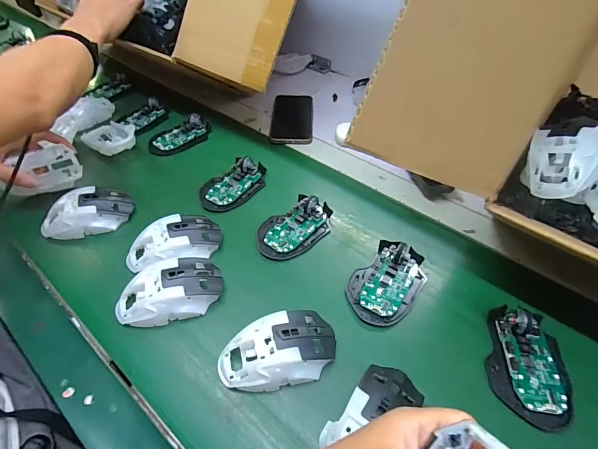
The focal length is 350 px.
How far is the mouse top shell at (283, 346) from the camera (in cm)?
34.4
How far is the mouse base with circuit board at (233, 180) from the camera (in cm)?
52.4
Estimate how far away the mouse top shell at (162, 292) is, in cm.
39.2
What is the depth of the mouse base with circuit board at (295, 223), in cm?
46.5
